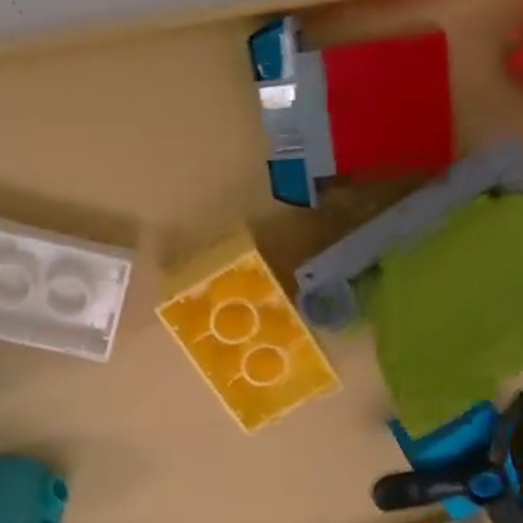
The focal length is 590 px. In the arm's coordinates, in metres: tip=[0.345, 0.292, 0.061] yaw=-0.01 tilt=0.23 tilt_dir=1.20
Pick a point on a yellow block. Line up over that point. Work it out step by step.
Yellow block: pixel (251, 345)
Where the gripper would land: (227, 280)
Offset right in the picture ≈ 0.006 m
Offset up in the picture ≈ -0.020 m
Picture right, in the arm's axes = (cos(yaw), sin(yaw)) = (cos(-0.01), sin(-0.01)) = (1.000, -0.010)
Picture up, in the arm's axes = (-sin(yaw), cos(yaw)) = (0.010, 1.000)
Move = offset right * picture right + offset up * picture up = 0.006 * (1.000, -0.010) + (-0.020) * (0.010, 1.000) = (0.006, -0.020) m
New position = tip + move = (0.345, 0.292) + (0.006, -0.020) = (0.351, 0.272) m
Distance to move = sqrt(0.006^2 + (-0.020)^2) = 0.021 m
Lined up before the move (within 0.02 m)? 0.021 >= 0.02, so no
